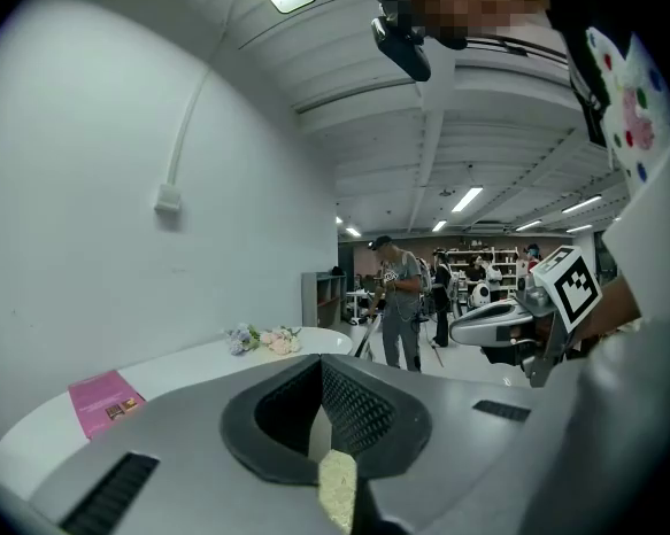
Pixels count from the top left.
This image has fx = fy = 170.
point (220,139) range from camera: 0.63 m
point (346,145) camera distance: 2.06 m
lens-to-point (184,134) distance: 0.46 m
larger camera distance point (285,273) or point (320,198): point (320,198)
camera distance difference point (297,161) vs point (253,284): 0.44 m
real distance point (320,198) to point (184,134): 1.43 m
